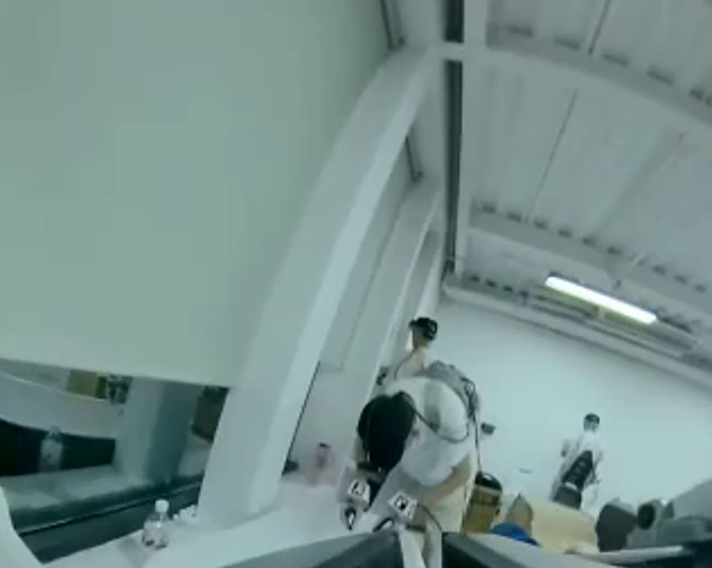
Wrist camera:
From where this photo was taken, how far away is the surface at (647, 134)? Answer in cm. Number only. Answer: 150.1
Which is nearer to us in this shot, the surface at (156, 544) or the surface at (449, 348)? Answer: surface at (156, 544)
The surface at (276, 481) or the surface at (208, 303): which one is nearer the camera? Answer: surface at (208, 303)
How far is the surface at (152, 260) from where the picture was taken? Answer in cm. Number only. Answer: 69.1
